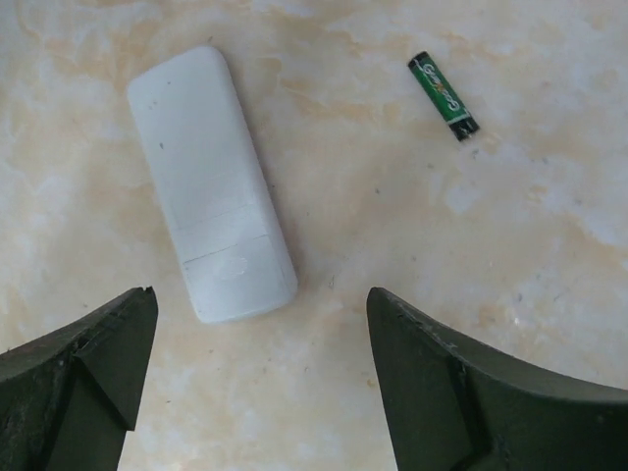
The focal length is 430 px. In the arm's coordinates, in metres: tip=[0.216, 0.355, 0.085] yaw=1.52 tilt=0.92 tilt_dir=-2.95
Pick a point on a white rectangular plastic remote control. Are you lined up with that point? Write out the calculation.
White rectangular plastic remote control: at (238, 272)
Where the gripper would land, going straight down: (294, 282)
Offset right in the image ~ -0.026 m
Offset up in the image ~ 0.005 m
Image right, in the arm's axes = (cos(yaw), sin(yaw)) = (cos(1.52), sin(1.52)) = (0.051, 0.999)
Image up, in the arm's axes = (-sin(yaw), cos(yaw)) = (-0.999, 0.051)
Move = offset right * image right + offset up * image up = -0.026 * (0.051, 0.999) + 0.005 * (-0.999, 0.051) = (-0.006, -0.026) m
Goal = tip + move = (0.216, 0.355) + (-0.006, -0.026) = (0.210, 0.329) m
Length of the move = sqrt((-0.006)**2 + (-0.026)**2) = 0.027 m
Lined up (within 0.02 m)? 0.027 >= 0.02, so no
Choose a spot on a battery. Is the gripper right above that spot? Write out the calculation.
Battery: at (441, 92)
Where the gripper would land, going straight down: (294, 282)
Offset right in the image ~ 0.066 m
Offset up in the image ~ 0.084 m
Image right, in the arm's axes = (cos(yaw), sin(yaw)) = (cos(1.52), sin(1.52)) = (0.051, 0.999)
Image up, in the arm's axes = (-sin(yaw), cos(yaw)) = (-0.999, 0.051)
Move = offset right * image right + offset up * image up = 0.066 * (0.051, 0.999) + 0.084 * (-0.999, 0.051) = (-0.081, 0.070) m
Goal = tip + move = (0.216, 0.355) + (-0.081, 0.070) = (0.135, 0.425) m
Length of the move = sqrt((-0.081)**2 + 0.070**2) = 0.107 m
Lined up (within 0.02 m)? 0.107 >= 0.02, so no
